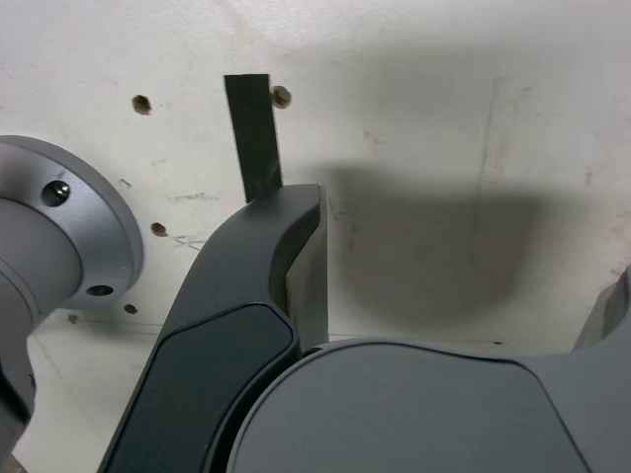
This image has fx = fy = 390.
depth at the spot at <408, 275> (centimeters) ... 21
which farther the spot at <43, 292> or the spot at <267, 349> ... spot at <43, 292>
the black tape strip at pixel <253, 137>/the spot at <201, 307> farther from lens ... black tape strip at pixel <253, 137>
